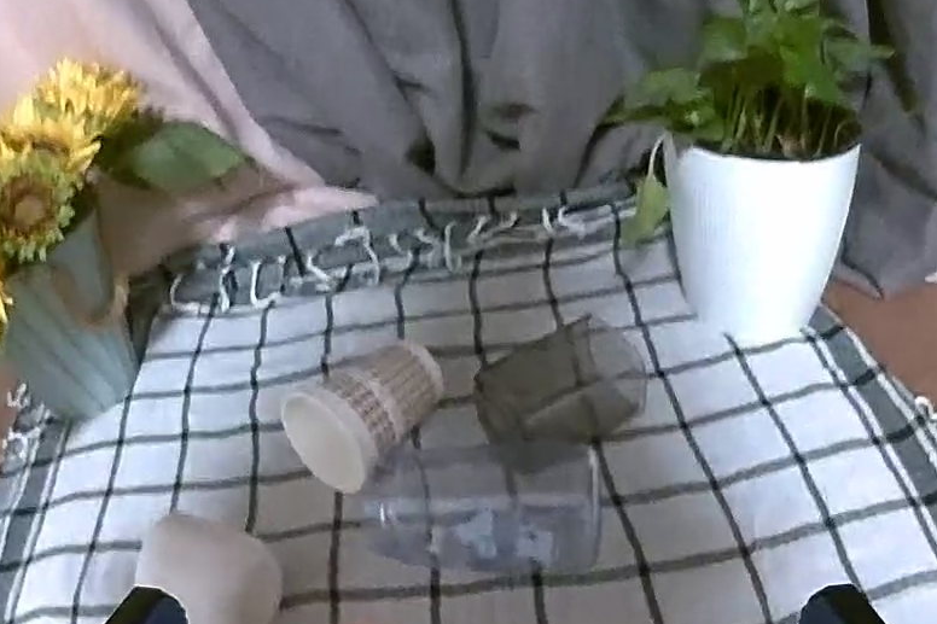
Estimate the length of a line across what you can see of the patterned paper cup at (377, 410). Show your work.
Physical size ≈ 10.9 cm
Edge pixels: (300, 457), (440, 372)
Size in the image = √((440 - 300)² + (457 - 372)²) = 164 px
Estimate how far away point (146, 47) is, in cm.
52.1
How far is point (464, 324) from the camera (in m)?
0.593
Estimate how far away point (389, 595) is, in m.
0.413
